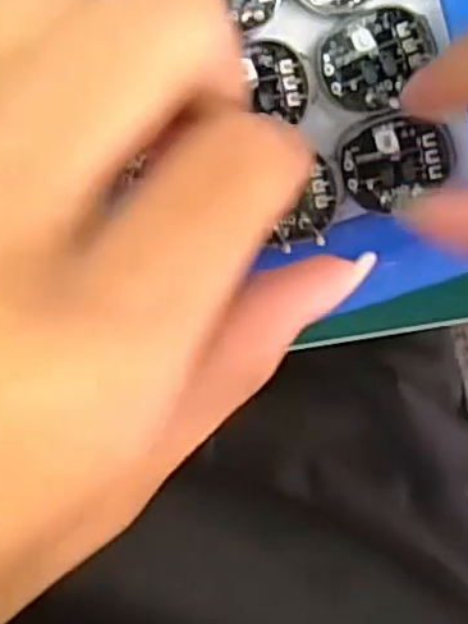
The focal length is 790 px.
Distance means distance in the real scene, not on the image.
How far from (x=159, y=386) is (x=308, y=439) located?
228 millimetres

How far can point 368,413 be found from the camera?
33.8 cm

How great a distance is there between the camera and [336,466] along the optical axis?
32.5cm

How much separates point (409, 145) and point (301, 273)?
0.069m

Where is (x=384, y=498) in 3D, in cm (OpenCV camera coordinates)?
(6.1, 7.4, 33.2)

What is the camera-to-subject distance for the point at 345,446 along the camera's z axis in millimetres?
329

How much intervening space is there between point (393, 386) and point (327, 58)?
0.186 m

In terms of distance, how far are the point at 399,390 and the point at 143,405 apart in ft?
0.851

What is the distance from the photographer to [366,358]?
34.4 centimetres

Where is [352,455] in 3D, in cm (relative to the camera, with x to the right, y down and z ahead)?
(4.8, 5.7, 32.9)

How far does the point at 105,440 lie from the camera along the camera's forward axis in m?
0.101

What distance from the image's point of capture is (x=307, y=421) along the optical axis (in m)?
0.326

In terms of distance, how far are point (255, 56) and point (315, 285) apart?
73 millimetres

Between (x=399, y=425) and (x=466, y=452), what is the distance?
4.8cm

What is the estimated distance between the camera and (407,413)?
347mm

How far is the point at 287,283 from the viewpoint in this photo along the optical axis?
14.6 centimetres

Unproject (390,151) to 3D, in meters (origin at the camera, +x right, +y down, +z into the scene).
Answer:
(0.040, -0.041, 0.198)

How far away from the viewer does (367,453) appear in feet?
1.092
